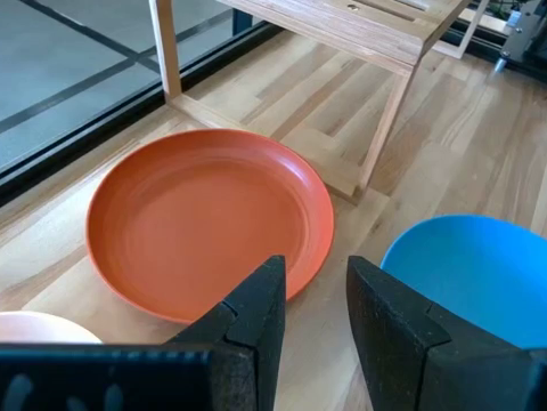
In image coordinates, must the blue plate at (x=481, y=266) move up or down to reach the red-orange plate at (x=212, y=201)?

up

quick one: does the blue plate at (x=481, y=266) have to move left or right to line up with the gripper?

left

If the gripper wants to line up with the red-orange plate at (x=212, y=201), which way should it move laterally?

left

